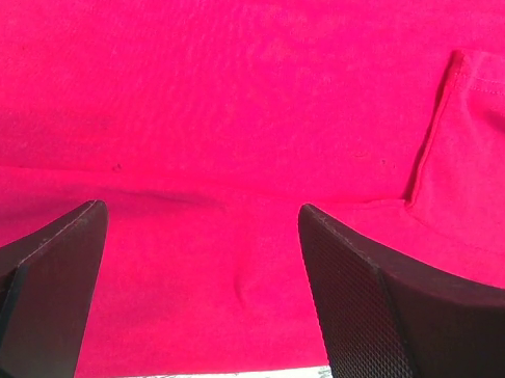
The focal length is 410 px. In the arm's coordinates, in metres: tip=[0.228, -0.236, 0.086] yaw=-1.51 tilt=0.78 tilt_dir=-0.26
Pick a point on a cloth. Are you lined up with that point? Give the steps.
Cloth: at (209, 72)
Where the gripper would land if lowered vertically: (163, 181)
Error right in the picture ≈ 0.023 m
Error up in the picture ≈ 0.056 m
Picture right, in the arm's axes = (cos(yaw), sin(yaw)) = (cos(-1.51), sin(-1.51)) = (0.061, -0.998)
Picture up, in the arm's axes = (-sin(yaw), cos(yaw)) = (0.998, 0.061)
Move = error right × picture right + error up × picture up = 0.023 × (0.061, -0.998) + 0.056 × (0.998, 0.061) = (0.057, -0.020) m
New position = tip + move = (0.228, -0.236) + (0.057, -0.020) = (0.285, -0.256) m
Distance to move = √(0.057² + (-0.020)²) = 0.060 m
Lined up (within 0.02 m)? 0.060 ≥ 0.02, so no
